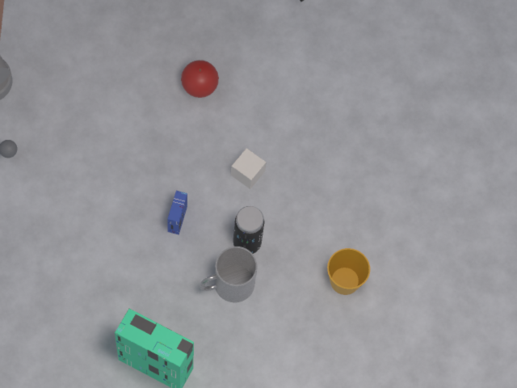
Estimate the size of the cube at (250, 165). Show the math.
True size ≈ 7.0 cm
Endpoints: (238, 181), (258, 156)
Size in the image = √((258 - 238)² + (181 - 156)²) = 32 px
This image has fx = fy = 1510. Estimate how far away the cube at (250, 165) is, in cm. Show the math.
Distance from the camera = focal length · true size / size in the image = 1510 · 7.0 / 32 = 330.3 cm
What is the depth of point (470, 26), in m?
3.457
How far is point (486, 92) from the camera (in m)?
3.396
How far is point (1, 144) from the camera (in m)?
3.256
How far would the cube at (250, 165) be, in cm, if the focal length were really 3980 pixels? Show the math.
Distance from the camera = focal length · true size / size in the image = 3980 · 7.0 / 32 = 870.6 cm
